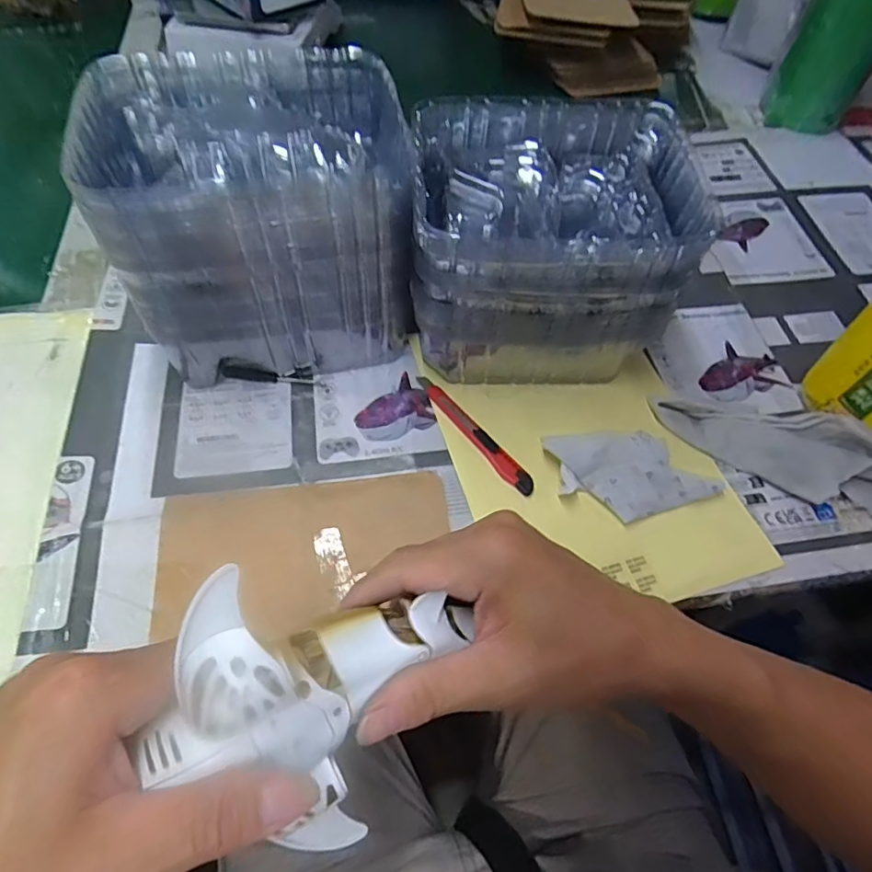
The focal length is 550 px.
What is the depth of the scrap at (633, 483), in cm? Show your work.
Opposite edges: (560, 495), (721, 481)
Actual span across the line of sight ≈ 12.6 cm
Span in the image = √((721 − 560)² + (495 − 481)²) = 162 px
Depth = focal length × actual span / span in the image = 550 × 12.6 / 162 = 42.8 cm
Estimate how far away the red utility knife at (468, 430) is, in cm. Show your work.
Opposite edges: (417, 378), (532, 493)
Actual span across the line of sight ≈ 13.4 cm
Span in the image = √((532 − 417)² + (493 − 378)²) = 163 px
Depth = focal length × actual span / span in the image = 550 × 13.4 / 163 = 45.2 cm
